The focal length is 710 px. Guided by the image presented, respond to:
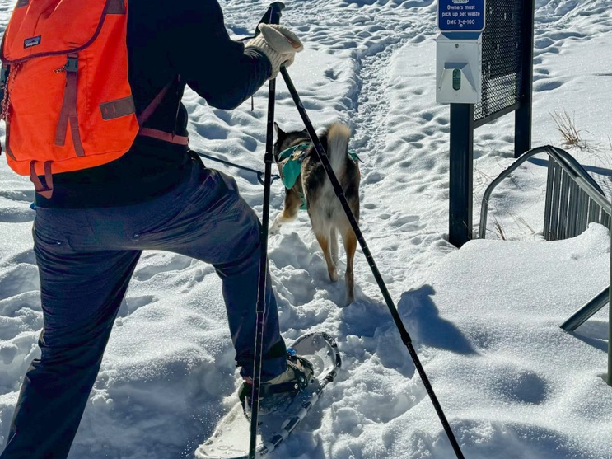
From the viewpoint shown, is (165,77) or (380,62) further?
(380,62)

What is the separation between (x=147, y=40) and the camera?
7.15ft

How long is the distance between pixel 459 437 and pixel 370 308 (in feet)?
5.16

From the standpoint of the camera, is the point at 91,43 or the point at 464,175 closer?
the point at 91,43

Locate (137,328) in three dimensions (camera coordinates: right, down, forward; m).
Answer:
(-0.86, 0.50, 3.78)

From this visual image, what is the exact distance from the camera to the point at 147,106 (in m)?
2.27

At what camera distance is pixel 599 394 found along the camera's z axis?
2734mm

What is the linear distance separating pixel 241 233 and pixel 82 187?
646 mm

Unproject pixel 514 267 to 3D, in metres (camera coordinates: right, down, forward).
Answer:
(1.17, 0.21, 3.94)

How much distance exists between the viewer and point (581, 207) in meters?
4.40

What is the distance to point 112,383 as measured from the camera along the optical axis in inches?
129

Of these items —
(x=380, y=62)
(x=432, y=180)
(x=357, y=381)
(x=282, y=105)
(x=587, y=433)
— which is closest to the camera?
(x=587, y=433)

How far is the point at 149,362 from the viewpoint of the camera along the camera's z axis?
3.40 m

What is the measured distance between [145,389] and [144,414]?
0.14 meters

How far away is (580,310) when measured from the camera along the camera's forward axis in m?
3.13

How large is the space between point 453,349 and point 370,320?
32.5 inches

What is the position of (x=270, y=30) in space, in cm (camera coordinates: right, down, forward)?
(-13, -72, 257)

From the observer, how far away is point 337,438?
2.91 meters

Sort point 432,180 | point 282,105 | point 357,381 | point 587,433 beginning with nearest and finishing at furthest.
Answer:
1. point 587,433
2. point 357,381
3. point 432,180
4. point 282,105

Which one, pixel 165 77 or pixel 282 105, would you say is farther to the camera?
pixel 282 105

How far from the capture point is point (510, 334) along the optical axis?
3.30 meters

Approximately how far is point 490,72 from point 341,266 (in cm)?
215

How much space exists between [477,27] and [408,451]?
283 centimetres
